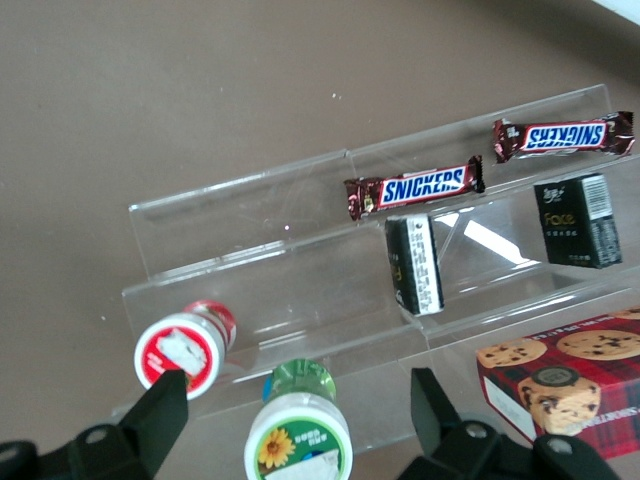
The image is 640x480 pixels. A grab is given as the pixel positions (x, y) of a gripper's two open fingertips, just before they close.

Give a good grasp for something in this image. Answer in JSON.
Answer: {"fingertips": [[401, 162], [424, 218]]}

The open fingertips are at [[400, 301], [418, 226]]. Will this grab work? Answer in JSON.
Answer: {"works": false, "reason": "too_narrow"}

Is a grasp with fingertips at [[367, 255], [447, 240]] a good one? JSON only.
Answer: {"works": true}

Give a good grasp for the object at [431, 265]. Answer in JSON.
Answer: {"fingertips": [[372, 270], [446, 258]]}

